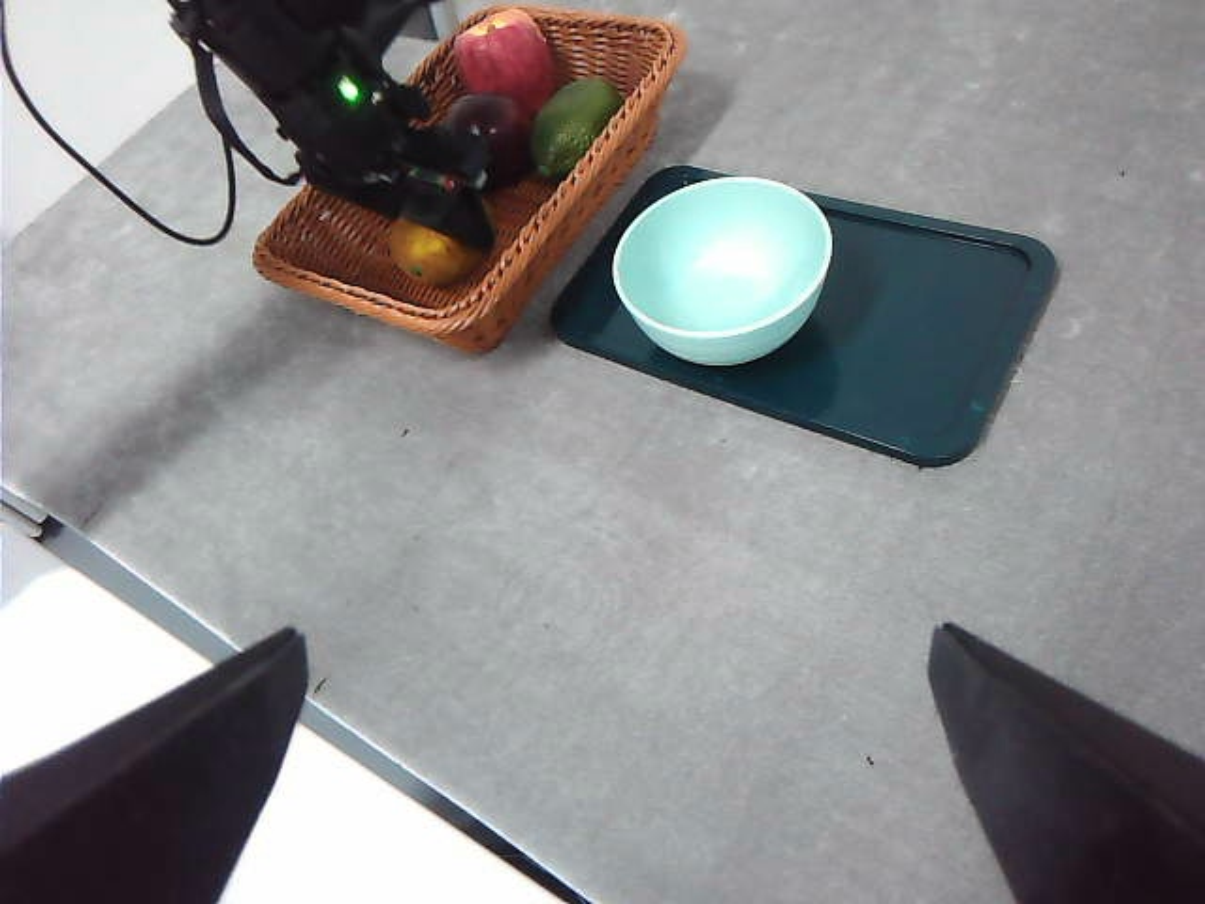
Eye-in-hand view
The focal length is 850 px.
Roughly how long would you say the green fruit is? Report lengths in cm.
It's 7.2 cm long.
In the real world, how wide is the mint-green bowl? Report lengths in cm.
Around 11.9 cm, I'd say.
